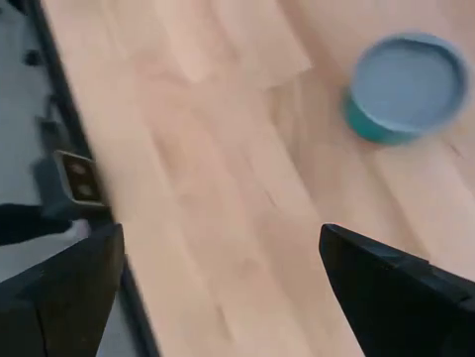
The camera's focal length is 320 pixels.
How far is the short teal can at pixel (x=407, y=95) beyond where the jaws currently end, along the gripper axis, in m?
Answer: approx. 0.111 m
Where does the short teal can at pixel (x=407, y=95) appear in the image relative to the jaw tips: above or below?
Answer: above
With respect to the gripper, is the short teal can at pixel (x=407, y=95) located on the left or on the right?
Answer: right
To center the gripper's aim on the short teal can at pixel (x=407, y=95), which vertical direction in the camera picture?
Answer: up
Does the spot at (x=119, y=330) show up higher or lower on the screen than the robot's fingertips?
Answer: lower
